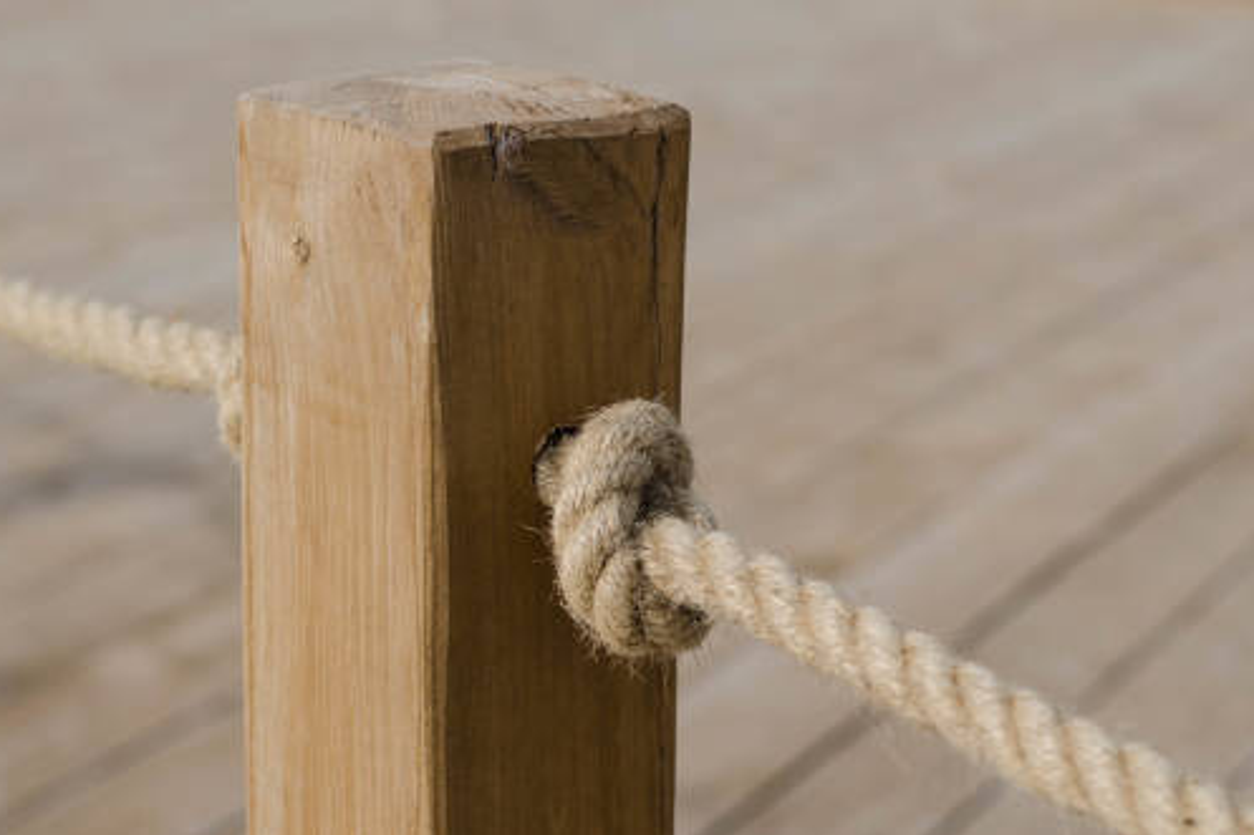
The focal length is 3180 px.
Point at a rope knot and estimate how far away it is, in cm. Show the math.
Pixel: (614, 523)
Edges: (609, 407), (634, 657)
Size in pixels = √((634 - 609)² + (657 - 407)²) = 251 px
True size ≈ 7.1 cm
Depth = focal length × true size / size in pixels = 3180 × 7.1 / 251 = 90.0 cm
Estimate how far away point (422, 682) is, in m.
0.92
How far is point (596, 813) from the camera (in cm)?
96.0
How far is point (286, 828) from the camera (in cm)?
98.4
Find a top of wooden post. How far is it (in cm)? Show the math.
Pixel: (475, 102)
Edges: (248, 97), (682, 112)
Size in pixels = √((682 - 248)² + (112 - 97)²) = 434 px
True size ≈ 12.4 cm
Depth = focal length × true size / size in pixels = 3180 × 12.4 / 434 = 90.9 cm
